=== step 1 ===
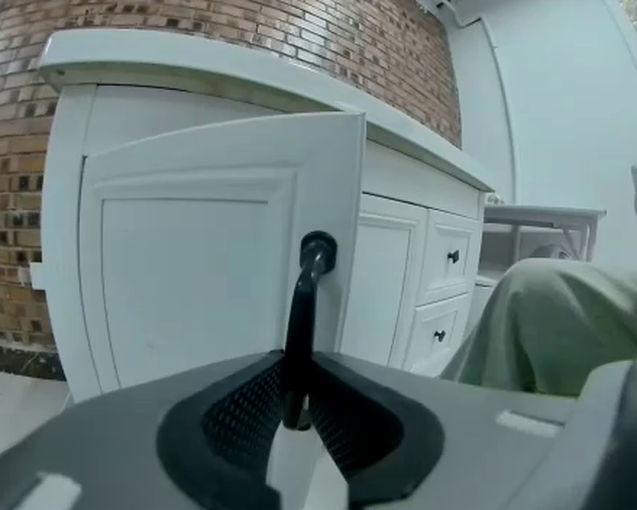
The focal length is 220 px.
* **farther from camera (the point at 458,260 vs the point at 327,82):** The point at 458,260.
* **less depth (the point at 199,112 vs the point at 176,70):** The point at 176,70.
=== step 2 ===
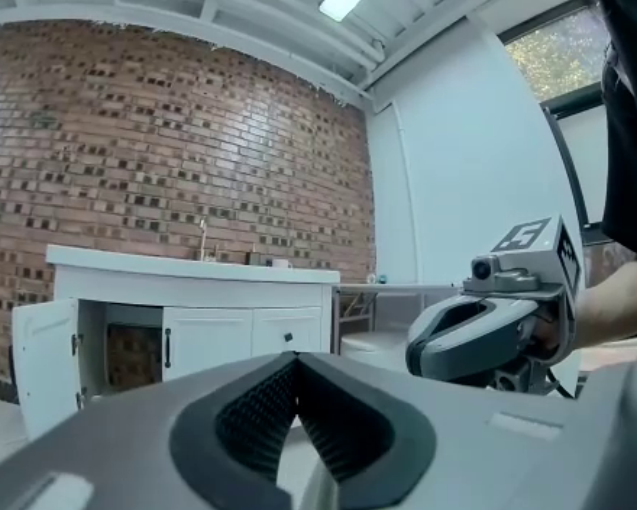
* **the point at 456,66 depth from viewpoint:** 1261mm.
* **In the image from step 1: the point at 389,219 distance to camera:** 398mm.
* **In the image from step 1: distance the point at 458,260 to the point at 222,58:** 681mm.
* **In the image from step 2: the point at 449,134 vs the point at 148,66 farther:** The point at 449,134.
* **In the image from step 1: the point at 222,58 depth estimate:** 175mm.
